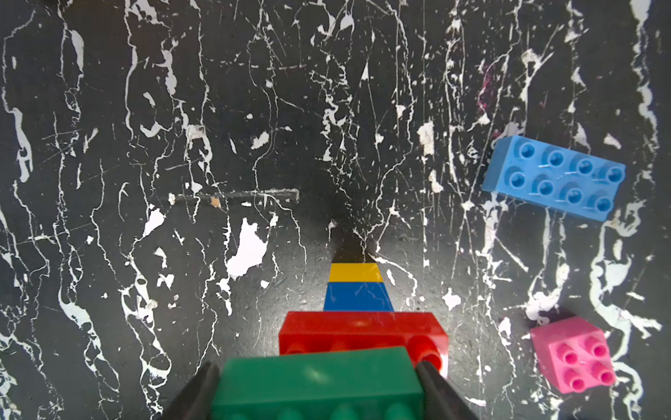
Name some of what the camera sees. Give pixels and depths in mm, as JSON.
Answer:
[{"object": "green brick", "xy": [316, 409], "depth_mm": 82}]

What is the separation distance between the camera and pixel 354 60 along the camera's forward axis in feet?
0.627

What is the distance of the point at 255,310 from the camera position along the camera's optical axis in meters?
0.207

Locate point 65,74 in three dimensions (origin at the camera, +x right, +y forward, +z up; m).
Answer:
(-0.197, 0.199, 0.092)

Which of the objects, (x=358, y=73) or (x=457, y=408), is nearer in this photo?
(x=457, y=408)

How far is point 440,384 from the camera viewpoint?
8.2cm

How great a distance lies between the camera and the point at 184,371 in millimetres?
213

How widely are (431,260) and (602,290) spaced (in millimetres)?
110

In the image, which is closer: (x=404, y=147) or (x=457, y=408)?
(x=457, y=408)

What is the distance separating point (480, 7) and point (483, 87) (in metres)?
0.045

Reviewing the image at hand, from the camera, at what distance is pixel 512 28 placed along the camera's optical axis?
0.613 ft

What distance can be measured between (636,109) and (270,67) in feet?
0.755

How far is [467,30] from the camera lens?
18.8 cm

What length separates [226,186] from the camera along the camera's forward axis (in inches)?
7.89

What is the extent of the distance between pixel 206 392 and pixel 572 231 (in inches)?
8.85

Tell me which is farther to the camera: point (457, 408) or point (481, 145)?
point (481, 145)

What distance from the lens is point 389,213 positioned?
0.650 feet

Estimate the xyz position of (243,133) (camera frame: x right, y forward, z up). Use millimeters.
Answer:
(-64, 197, 50)
